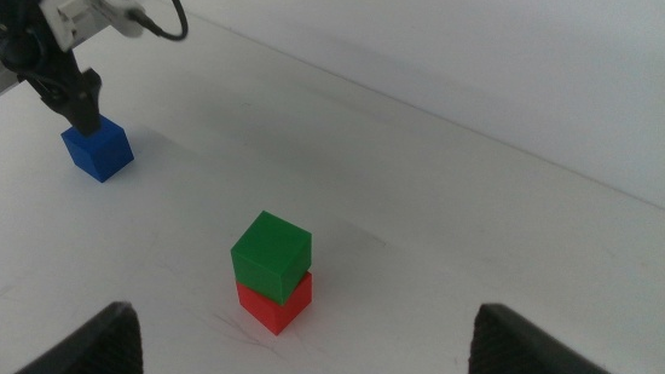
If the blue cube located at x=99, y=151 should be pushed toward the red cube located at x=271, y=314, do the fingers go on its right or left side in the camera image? left
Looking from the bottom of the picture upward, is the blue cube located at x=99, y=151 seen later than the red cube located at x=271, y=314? yes
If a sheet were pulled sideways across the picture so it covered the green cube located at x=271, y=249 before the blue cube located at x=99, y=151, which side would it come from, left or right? right
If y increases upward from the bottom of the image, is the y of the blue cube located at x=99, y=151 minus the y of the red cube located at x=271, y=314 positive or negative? positive
